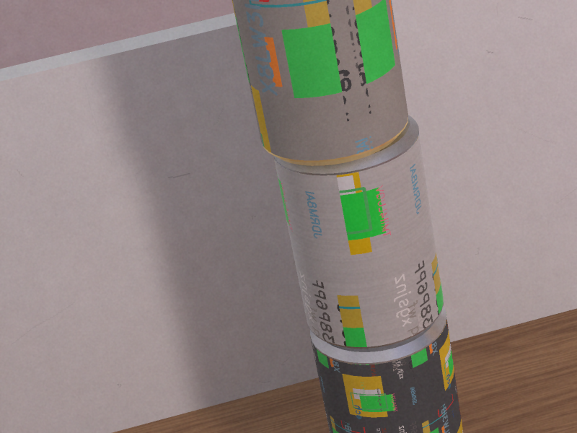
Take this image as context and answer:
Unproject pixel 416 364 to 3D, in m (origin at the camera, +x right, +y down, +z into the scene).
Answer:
(0.066, 0.076, 0.695)

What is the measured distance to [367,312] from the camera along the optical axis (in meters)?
0.677

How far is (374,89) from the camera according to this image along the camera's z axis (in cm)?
62.5

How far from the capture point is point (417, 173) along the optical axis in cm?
66.2

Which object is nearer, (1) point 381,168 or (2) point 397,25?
(1) point 381,168

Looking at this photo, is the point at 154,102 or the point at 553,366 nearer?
the point at 154,102

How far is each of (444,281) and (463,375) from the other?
0.061 meters

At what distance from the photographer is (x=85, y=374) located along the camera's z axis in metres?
0.835

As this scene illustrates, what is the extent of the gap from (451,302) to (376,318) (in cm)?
19.6

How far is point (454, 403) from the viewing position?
2.392 ft

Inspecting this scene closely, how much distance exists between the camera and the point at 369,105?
0.626 m

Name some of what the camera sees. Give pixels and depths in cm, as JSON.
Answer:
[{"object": "can", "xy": [365, 245], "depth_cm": 65.8}]

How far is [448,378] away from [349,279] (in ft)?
0.305

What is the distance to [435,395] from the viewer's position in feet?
2.332

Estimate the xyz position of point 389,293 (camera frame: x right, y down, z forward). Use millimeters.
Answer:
(51, 39, 673)

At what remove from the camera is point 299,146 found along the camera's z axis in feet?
2.082

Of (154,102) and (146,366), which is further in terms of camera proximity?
(146,366)

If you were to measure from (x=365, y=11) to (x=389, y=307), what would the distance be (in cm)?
15.6
